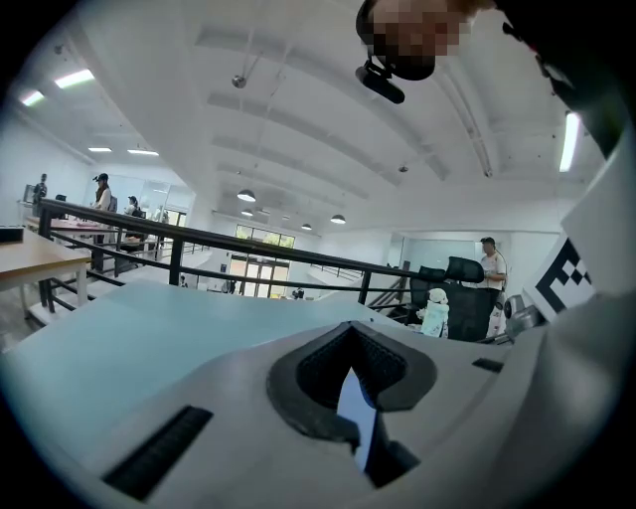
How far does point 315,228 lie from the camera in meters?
7.589

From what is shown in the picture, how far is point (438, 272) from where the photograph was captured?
5.020 feet

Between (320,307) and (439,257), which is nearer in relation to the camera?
(320,307)

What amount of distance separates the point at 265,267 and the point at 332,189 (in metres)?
4.796

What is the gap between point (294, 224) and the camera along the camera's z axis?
7374 mm

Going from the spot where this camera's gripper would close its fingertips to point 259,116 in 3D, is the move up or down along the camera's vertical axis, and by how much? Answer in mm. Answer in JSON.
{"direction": "up", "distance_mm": 3069}

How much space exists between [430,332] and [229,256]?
7.702 metres

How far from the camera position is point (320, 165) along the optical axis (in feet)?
14.491

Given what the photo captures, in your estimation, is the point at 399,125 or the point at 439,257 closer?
the point at 399,125

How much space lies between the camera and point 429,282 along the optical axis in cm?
153.8

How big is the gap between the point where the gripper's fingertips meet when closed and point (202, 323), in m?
0.457

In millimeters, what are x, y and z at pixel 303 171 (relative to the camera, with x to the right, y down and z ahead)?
(-462, -2527, 4547)

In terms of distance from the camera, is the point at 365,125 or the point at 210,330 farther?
the point at 365,125

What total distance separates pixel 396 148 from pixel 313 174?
105.25 inches

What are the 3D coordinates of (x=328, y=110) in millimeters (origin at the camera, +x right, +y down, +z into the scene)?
(222, -2847, 2414)

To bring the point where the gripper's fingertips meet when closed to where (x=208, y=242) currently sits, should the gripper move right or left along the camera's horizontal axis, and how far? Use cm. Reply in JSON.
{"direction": "left", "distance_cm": 62.9}

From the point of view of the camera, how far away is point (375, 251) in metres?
5.346

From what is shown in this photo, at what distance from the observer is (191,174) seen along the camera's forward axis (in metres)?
3.117

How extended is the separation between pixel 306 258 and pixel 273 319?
0.553m

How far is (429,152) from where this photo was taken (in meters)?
2.580

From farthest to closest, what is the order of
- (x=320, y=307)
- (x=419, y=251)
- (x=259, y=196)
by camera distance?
(x=259, y=196) → (x=419, y=251) → (x=320, y=307)

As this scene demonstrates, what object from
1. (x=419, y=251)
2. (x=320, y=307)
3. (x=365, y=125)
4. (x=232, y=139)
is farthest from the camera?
(x=419, y=251)

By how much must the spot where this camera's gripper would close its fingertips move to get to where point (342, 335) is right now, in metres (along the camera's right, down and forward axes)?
(0.009, 0.006, -0.017)

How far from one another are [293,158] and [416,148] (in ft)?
11.255

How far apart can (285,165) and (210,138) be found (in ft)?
8.133

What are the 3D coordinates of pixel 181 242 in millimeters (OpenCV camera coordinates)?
(-767, -35, 663)

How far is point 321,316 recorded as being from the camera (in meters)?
0.633
